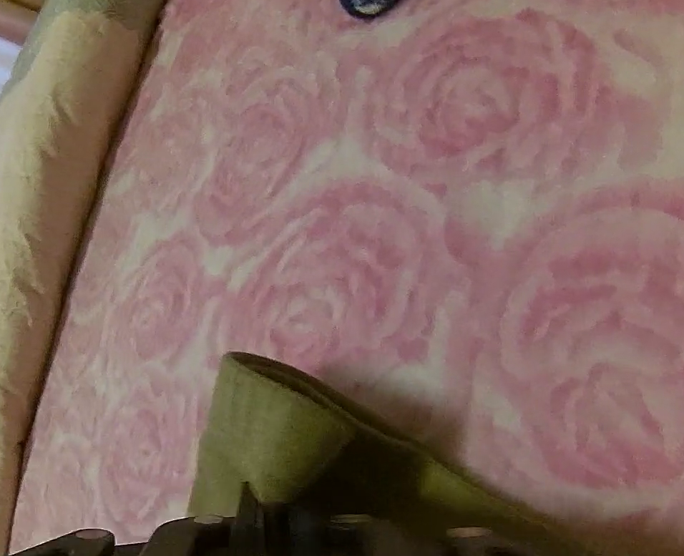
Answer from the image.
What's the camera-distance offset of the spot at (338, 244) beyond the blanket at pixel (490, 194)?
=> About 4.9 centimetres
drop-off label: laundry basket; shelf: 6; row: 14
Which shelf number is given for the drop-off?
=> Shelf 6
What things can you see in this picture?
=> Rose-print fabric, olive-green cloth, beige fabric edge, small dark blue object, dark gripper parts
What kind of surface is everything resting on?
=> A pink and white floral fabric
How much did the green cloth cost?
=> I can't tell its price from the photo.
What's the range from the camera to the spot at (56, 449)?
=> About 42.9 centimetres
